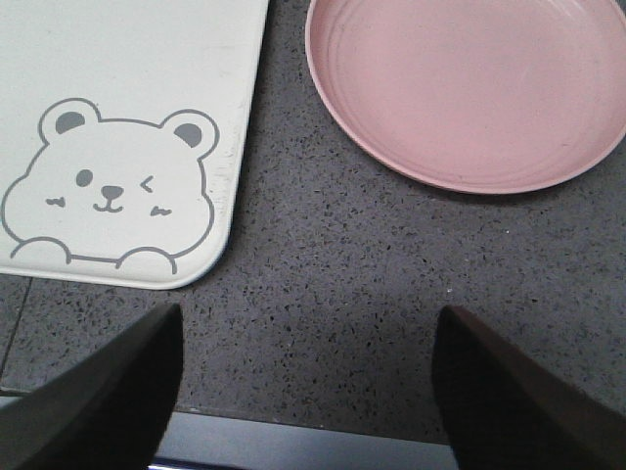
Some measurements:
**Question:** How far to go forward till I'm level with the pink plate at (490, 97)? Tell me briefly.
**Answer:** The pink plate at (490, 97): 209 mm.

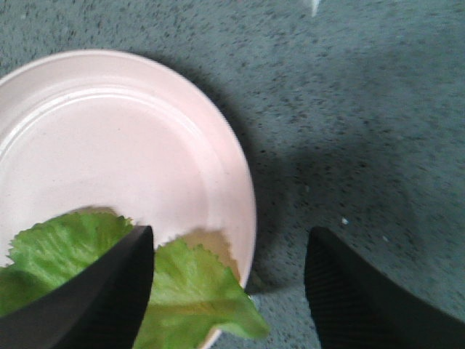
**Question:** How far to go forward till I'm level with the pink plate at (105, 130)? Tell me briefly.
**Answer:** The pink plate at (105, 130): 129 mm.

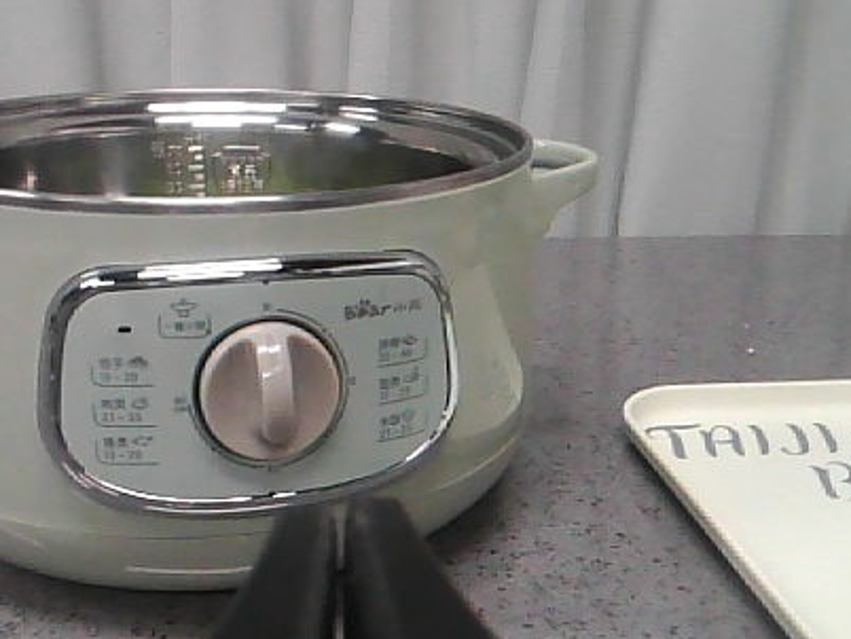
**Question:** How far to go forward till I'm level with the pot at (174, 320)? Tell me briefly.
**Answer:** The pot at (174, 320): 160 mm.

